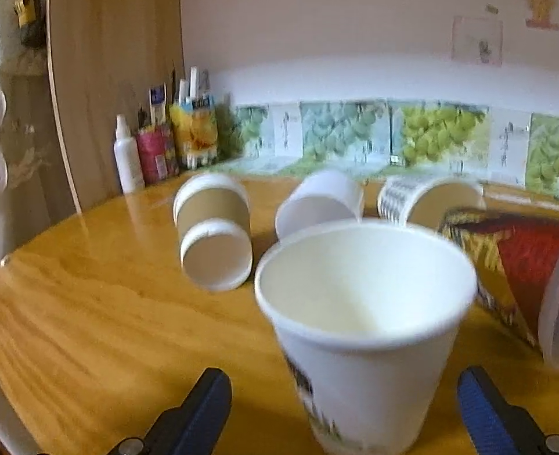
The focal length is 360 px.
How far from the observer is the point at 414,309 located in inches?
5.11

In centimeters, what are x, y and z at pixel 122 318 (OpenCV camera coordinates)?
(-12.3, 6.5, 25.1)

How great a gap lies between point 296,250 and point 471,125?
1.423 ft

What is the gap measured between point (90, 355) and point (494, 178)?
51.7 cm

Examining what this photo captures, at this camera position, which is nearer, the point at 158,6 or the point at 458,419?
the point at 458,419

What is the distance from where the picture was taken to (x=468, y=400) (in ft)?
0.285

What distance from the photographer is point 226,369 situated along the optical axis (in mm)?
191

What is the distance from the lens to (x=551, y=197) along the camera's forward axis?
370 millimetres

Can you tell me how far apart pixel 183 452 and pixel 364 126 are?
1.752 feet

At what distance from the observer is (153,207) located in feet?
1.597

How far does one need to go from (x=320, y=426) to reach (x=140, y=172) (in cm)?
56.9

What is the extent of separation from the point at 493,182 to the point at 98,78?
0.642 m

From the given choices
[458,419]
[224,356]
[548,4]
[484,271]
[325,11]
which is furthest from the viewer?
[325,11]

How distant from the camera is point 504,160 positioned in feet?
1.424

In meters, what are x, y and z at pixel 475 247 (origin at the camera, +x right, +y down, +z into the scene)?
(0.109, 0.009, 0.180)

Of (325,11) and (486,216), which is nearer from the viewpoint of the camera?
(486,216)

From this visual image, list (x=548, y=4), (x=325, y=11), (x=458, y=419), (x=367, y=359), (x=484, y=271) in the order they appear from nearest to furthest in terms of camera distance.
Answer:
(x=367, y=359), (x=458, y=419), (x=484, y=271), (x=548, y=4), (x=325, y=11)

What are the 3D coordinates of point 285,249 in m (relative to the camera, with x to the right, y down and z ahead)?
(0.002, 0.008, 0.133)

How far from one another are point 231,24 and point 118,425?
2.111 feet

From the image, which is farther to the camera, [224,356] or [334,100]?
[334,100]

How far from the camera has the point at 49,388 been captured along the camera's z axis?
0.614 ft

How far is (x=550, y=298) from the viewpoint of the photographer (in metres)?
0.122

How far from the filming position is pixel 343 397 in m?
0.099
